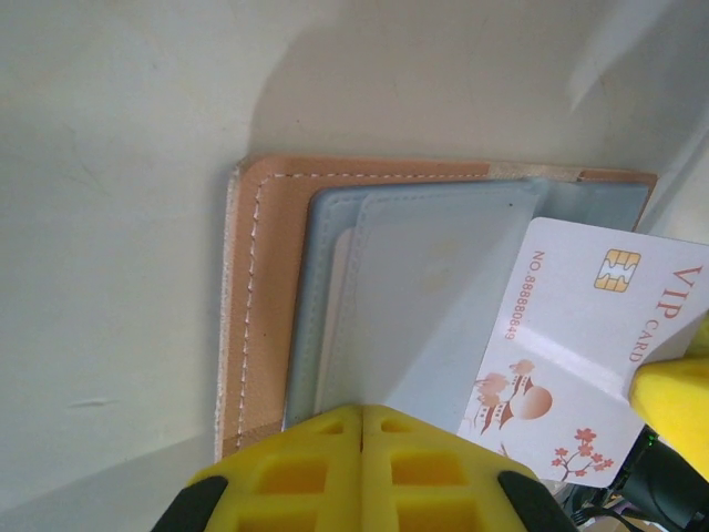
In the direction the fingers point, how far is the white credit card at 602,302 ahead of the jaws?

3.2 cm from the fingertips.

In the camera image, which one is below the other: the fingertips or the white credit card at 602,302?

The fingertips appear below the white credit card at 602,302 in the camera image.

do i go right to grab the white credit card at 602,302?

Yes.

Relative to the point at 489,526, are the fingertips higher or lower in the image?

The fingertips are higher in the image.

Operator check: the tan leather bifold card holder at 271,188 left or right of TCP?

Pretty sure it's left.

